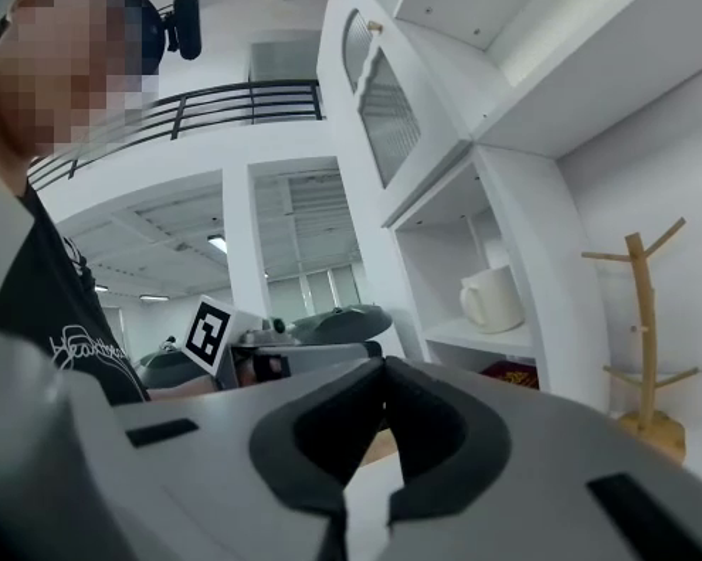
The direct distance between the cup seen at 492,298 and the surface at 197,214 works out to 3.21 meters.
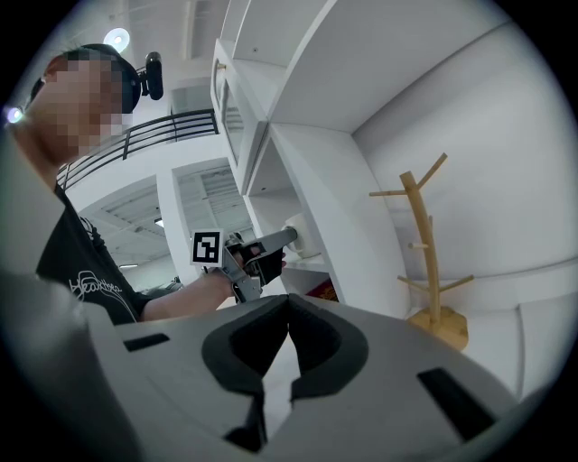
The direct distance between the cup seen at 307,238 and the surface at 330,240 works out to 0.09 meters.
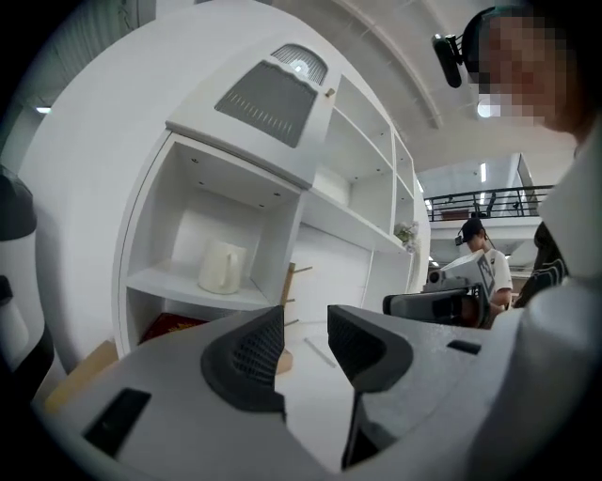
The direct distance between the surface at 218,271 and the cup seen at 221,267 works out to 0.01 meters.
